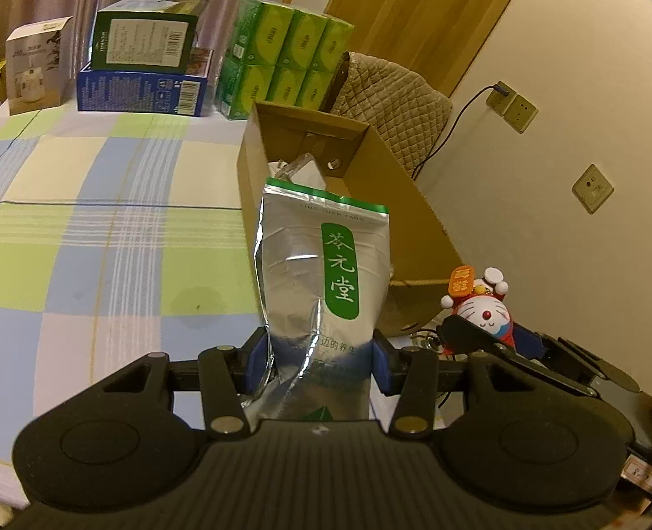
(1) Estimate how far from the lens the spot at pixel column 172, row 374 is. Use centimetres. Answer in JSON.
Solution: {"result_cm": 8.7}
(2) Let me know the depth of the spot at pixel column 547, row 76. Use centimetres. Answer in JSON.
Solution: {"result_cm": 57.2}
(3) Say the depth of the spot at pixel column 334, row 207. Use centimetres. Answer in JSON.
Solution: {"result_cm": 18.0}
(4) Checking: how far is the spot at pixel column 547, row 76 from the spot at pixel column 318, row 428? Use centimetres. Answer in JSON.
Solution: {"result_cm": 95.2}
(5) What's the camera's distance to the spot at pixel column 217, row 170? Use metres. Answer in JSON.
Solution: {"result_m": 0.489}
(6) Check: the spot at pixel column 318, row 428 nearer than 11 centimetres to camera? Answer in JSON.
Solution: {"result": true}
